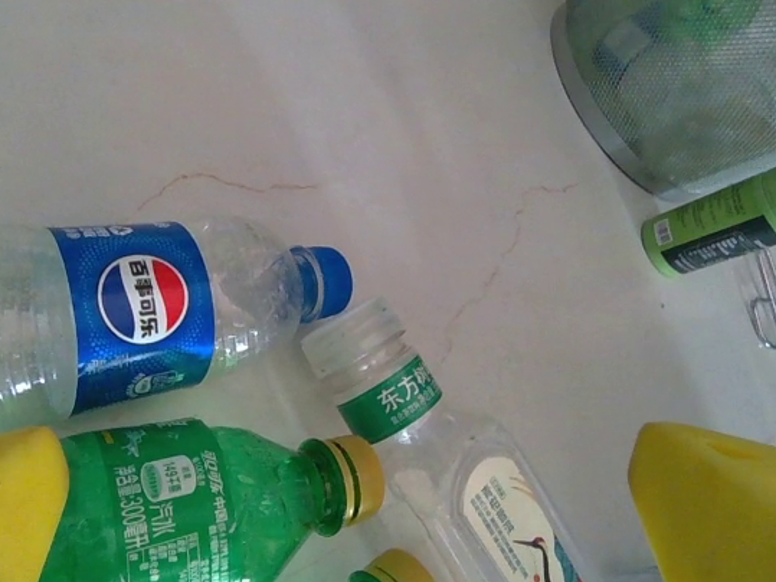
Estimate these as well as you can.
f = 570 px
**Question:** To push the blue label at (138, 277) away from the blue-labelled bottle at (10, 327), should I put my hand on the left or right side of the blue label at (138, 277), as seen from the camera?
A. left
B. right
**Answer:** A

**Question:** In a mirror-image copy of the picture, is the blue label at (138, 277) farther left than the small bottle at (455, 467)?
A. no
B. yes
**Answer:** A

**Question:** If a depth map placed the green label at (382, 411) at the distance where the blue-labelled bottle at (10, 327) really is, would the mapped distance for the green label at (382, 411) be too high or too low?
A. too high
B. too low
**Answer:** B

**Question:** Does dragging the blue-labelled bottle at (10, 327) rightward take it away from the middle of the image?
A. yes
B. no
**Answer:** B

